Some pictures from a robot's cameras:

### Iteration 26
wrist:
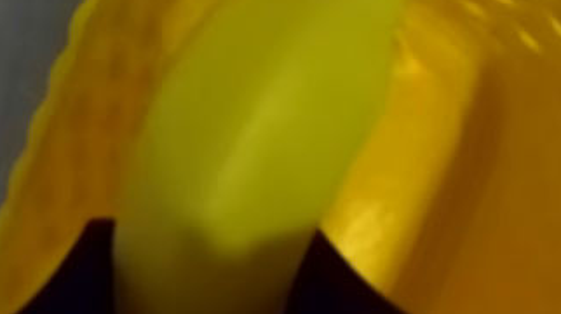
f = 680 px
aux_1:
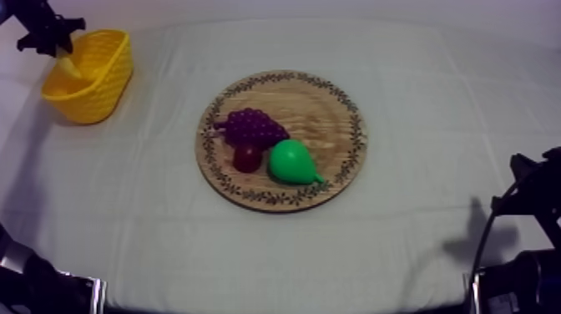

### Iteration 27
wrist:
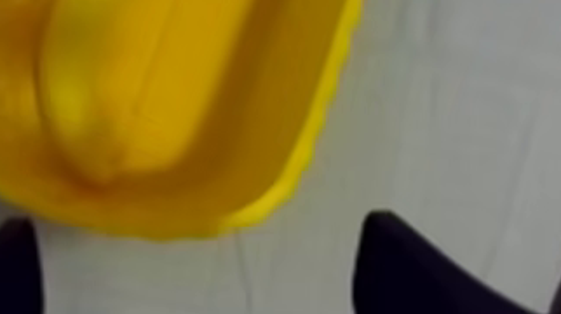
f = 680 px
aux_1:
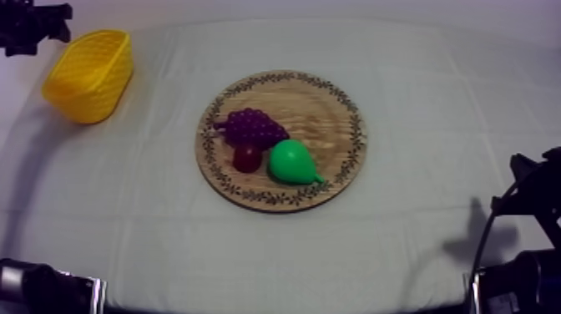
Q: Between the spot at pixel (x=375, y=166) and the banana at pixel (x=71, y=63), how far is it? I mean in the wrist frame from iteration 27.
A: Somewhere around 7.5 inches.
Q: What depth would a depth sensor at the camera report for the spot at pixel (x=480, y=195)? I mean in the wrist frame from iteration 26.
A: About 10.6 inches from the camera.
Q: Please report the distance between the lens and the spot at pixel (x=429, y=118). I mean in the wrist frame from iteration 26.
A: I'd estimate 10.8 inches.
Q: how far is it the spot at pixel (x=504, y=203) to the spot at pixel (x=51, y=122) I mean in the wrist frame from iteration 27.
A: About 11.2 inches.
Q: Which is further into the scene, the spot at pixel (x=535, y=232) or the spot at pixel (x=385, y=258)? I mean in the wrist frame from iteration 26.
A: The spot at pixel (x=385, y=258) is deeper.
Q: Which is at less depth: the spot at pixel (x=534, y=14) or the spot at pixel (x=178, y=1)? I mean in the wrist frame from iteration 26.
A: The spot at pixel (x=178, y=1).
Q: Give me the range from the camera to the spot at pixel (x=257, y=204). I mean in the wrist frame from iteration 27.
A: Around 10.9 inches.
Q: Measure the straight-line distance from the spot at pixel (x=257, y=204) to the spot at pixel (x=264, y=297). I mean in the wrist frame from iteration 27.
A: I'd say 5.3 inches.
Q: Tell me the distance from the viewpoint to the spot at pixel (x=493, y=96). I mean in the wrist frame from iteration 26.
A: About 10.6 inches.
